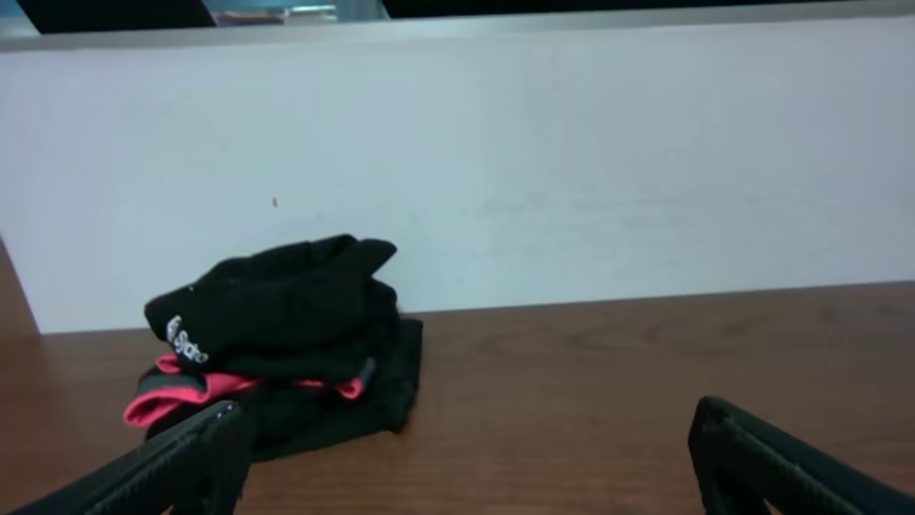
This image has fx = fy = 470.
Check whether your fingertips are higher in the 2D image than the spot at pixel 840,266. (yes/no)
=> No
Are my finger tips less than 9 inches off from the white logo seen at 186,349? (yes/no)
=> No
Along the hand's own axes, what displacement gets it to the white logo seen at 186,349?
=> Left: 8.2 inches; down: 5.7 inches; forward: 8.4 inches
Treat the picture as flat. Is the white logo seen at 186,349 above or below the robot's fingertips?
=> Above
